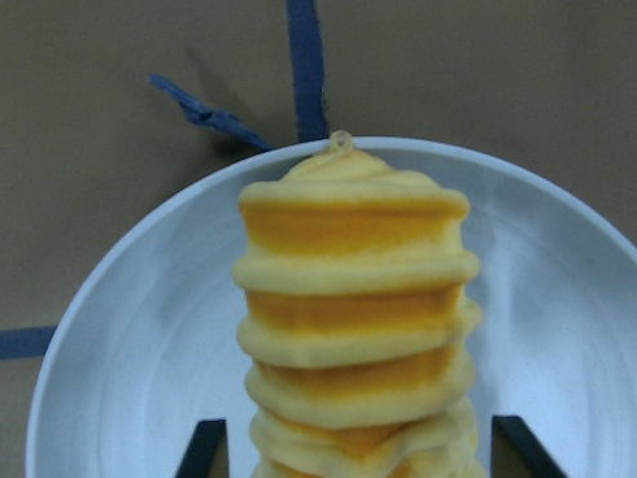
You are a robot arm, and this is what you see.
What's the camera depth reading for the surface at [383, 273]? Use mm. about 140 millimetres
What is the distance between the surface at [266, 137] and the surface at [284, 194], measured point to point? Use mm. about 53 millimetres
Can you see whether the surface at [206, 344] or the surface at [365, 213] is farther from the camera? the surface at [206, 344]
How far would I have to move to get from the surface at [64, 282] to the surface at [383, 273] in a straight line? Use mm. about 114 millimetres
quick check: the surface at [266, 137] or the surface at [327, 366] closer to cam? the surface at [327, 366]
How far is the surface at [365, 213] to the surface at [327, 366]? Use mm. about 37 millimetres
